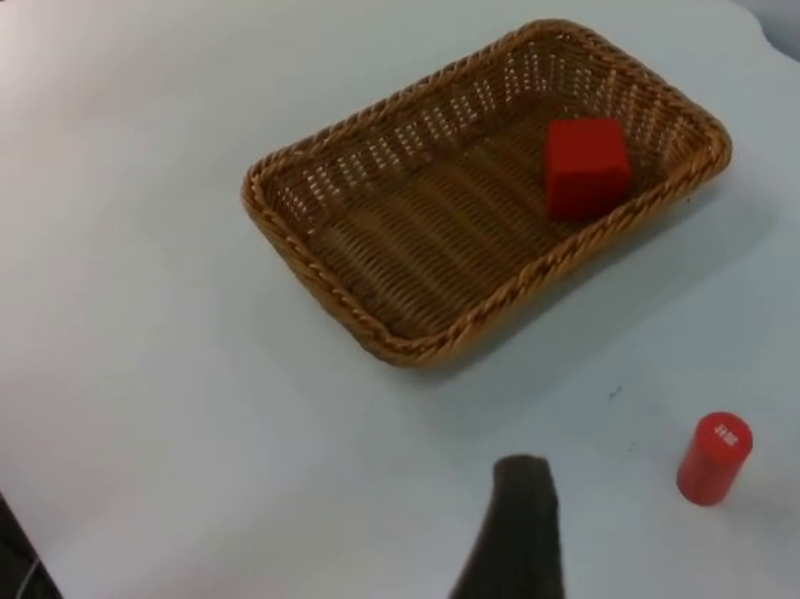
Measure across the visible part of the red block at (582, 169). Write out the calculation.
Physical span ~ 5.4 cm
Opposite edges: (545, 171), (629, 168)
Span in pixels = sqrt((629 - 545)**2 + (171 - 168)**2) = 84 px
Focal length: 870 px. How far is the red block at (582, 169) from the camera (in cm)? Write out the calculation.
Depth = focal length * physical span / span in pixels = 870 * 5.4 / 84 = 55.9 cm
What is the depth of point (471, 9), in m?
0.78
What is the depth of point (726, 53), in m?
0.74
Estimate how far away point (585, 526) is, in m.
0.48
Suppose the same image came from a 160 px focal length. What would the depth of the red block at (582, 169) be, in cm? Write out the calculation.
Depth = focal length * physical span / span in pixels = 160 * 5.4 / 84 = 10.3 cm
